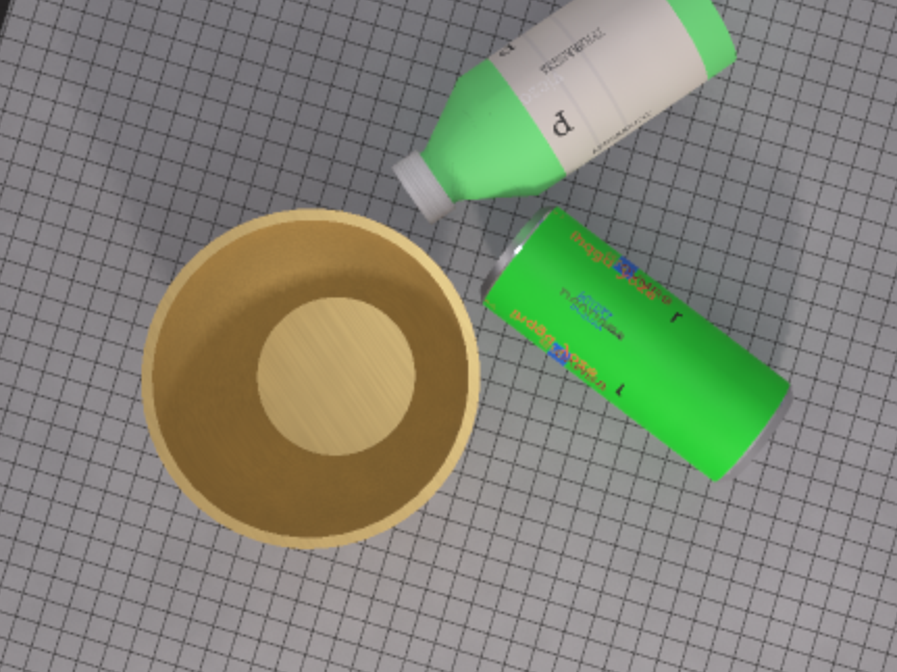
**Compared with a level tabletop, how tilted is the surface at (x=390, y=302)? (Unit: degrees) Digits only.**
55

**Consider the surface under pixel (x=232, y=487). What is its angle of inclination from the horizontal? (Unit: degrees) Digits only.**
71

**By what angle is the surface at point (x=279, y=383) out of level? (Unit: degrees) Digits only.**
0

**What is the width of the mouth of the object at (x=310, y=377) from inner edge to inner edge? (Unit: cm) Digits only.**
12.7

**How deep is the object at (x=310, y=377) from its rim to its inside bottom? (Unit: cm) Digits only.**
6.5

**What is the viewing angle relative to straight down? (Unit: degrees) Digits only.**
5

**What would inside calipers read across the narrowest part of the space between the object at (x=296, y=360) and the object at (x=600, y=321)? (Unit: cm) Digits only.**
1.4

